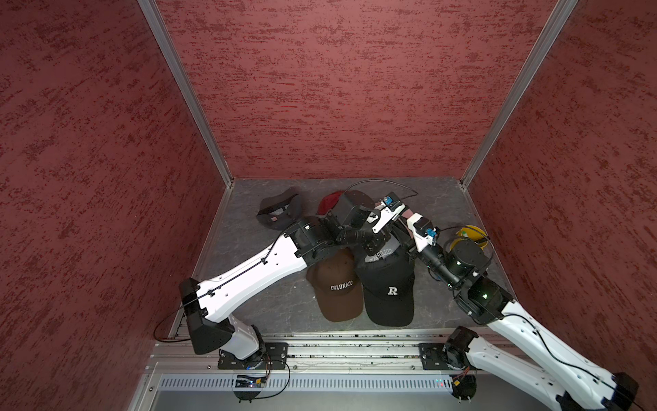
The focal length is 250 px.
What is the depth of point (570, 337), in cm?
71.3
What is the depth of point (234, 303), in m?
0.418
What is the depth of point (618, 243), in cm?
59.2
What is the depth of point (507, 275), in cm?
97.5
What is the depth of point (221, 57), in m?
0.830
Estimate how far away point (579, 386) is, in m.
0.413
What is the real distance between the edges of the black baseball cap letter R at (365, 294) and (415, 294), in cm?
18.1
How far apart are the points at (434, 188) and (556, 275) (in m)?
0.573
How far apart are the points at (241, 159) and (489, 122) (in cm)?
110.2
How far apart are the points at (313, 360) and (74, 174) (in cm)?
76.0
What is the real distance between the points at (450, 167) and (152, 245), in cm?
123.8
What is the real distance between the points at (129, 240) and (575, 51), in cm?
134.9
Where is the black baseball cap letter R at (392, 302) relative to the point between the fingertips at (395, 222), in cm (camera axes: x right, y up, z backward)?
3.4, -29.0, -18.8
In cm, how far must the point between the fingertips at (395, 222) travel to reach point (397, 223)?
2.5
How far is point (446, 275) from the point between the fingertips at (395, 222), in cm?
17.8
